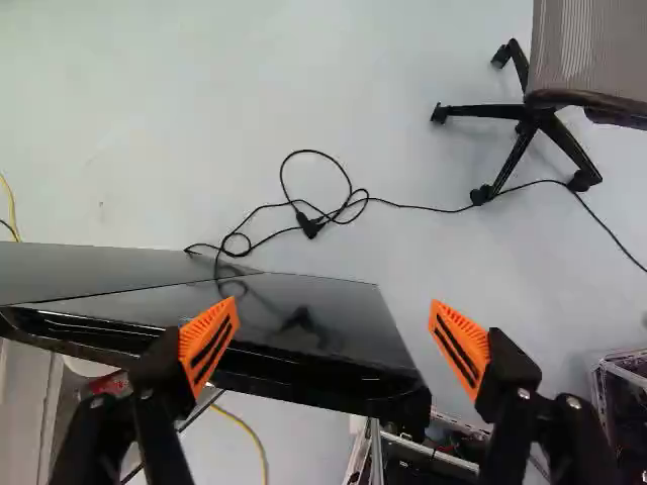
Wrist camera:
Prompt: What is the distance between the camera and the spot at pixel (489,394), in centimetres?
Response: Its depth is about 11.3 cm.

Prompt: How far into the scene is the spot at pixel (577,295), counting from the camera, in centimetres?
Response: Somewhere near 90.5 cm.

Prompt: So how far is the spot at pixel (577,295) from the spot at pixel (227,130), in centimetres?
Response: My estimate is 161.1 cm.

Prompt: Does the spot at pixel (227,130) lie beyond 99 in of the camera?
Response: no

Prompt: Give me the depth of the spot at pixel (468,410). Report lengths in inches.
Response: It's about 36.4 in away.

